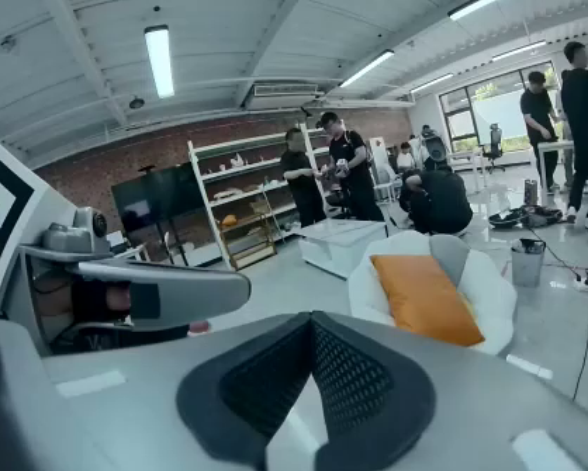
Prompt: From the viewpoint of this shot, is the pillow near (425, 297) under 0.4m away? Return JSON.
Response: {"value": false}

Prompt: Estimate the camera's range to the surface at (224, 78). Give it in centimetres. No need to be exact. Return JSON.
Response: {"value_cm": 273}

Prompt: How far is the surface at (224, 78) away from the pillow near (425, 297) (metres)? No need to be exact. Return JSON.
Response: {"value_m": 3.71}

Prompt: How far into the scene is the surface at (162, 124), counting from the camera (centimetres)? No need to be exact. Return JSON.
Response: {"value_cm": 309}

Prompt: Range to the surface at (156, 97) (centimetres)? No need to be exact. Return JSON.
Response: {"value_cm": 267}

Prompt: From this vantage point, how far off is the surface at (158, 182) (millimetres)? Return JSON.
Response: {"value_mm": 2843}

